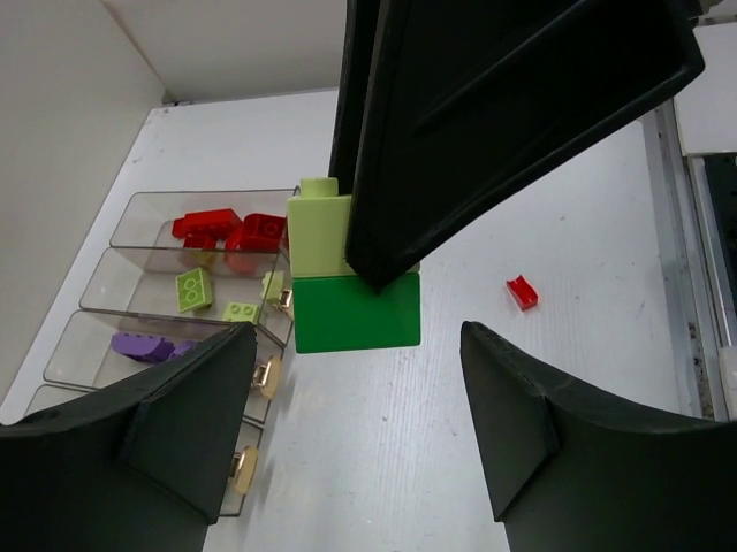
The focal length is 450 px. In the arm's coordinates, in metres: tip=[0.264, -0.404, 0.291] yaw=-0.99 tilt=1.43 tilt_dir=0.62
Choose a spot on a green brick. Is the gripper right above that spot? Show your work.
Green brick: at (341, 315)
Spot straight below the gripper: (354, 331)
Offset right in the image ~ 0.007 m, after correcting for the viewing angle (in raw pixels, the point is left of the landing spot)
Offset up in the image ~ -0.013 m, after correcting for the viewing angle (in raw pixels, the point is above the landing spot)
Image right, in the arm's axes = (cos(yaw), sin(yaw)) = (cos(-0.99), sin(-0.99)) = (0.549, -0.836)
Image up, in the arm's axes = (-sin(yaw), cos(yaw)) = (0.836, 0.549)
Move = offset right * image right + offset up * image up = 0.007 * (0.549, -0.836) + (-0.013) * (0.836, 0.549) = (-0.007, -0.013) m
Target = tip + move = (0.264, -0.404) + (-0.007, -0.013) = (0.257, -0.417) m
Distance to move = sqrt((-0.007)**2 + (-0.013)**2) = 0.015 m
Lined up (within 0.02 m)? 0.015 < 0.02, so yes
